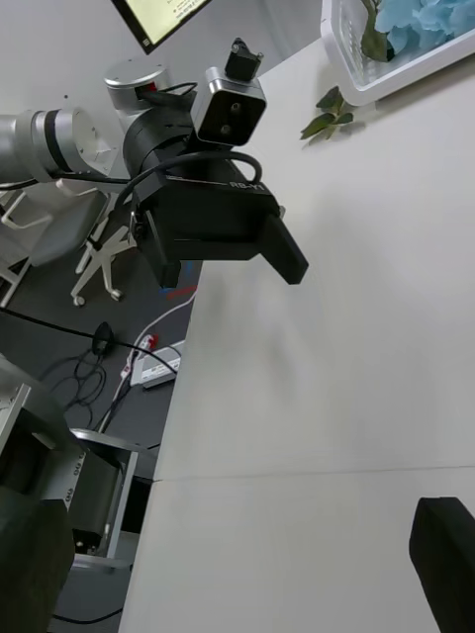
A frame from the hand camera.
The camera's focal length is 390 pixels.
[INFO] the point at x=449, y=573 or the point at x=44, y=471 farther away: The point at x=44, y=471
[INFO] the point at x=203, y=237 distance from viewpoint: 31 centimeters
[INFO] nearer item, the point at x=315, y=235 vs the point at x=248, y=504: The point at x=248, y=504
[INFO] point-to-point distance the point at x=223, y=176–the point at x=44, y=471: 50 centimeters
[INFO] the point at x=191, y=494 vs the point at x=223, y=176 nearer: The point at x=223, y=176
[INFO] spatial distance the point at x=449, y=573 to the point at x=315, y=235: 42 centimeters
